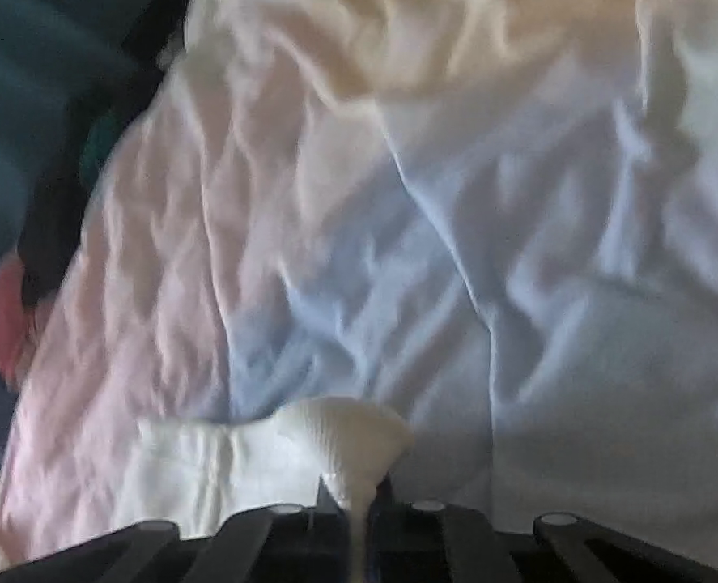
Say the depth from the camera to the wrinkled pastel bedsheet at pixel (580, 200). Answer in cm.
19.0 cm

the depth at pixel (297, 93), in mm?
364 mm

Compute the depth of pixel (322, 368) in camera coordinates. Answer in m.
0.257 m

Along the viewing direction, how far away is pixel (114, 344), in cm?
42.4 cm

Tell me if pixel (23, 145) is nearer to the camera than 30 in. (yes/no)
No

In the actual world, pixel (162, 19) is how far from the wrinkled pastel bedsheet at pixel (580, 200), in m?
1.522 m

